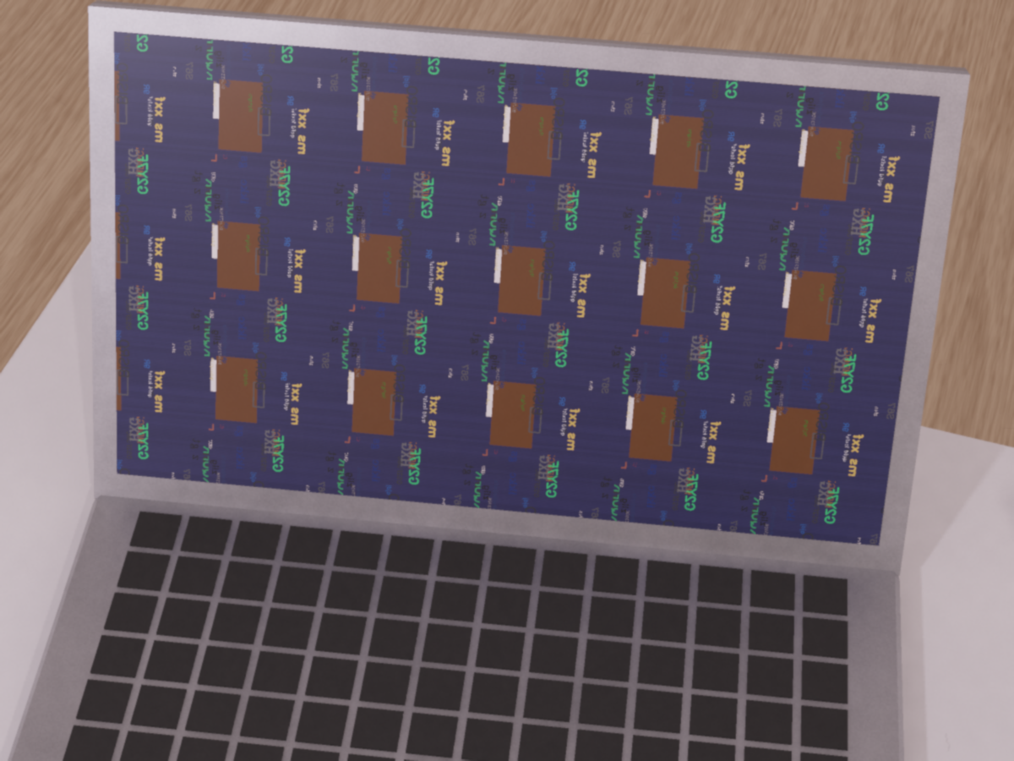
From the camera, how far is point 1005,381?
2.115 metres

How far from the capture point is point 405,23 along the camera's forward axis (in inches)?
99.67

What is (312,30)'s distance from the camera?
687 mm

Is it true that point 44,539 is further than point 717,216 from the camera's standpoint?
Yes

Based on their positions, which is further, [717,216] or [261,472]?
[261,472]

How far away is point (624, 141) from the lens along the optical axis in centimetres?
68.9

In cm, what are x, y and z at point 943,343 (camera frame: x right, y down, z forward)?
(46.9, -4.0, 215.3)

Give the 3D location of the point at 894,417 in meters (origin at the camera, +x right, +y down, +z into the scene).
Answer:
(0.138, 0.013, 0.713)

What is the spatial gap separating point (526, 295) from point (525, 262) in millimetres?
12

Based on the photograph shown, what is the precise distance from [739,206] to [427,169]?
109 mm

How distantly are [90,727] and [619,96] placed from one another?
281mm

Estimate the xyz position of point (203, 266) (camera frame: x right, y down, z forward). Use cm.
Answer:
(-10.9, -4.1, 71.9)

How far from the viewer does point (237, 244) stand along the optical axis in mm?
715

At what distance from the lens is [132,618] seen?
0.714 m

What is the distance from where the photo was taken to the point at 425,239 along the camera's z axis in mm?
708

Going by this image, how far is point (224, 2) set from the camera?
2.557 meters

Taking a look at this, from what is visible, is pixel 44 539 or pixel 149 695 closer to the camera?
pixel 149 695

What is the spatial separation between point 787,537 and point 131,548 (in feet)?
0.791

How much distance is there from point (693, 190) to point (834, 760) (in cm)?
20.0

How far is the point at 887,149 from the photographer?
0.681 meters

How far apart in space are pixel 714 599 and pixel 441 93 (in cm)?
20.5
